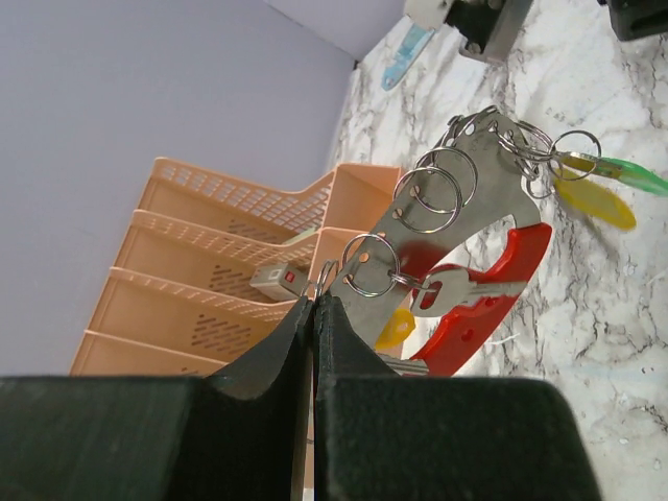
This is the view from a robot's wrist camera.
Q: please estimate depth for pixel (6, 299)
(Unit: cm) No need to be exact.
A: 51 cm
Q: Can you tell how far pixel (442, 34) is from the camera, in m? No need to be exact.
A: 0.56 m
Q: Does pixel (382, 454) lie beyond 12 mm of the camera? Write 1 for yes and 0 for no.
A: 1
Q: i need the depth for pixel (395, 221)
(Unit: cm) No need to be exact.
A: 16 cm
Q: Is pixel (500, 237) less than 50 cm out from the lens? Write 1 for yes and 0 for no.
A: 1
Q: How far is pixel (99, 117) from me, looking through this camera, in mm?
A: 597 mm
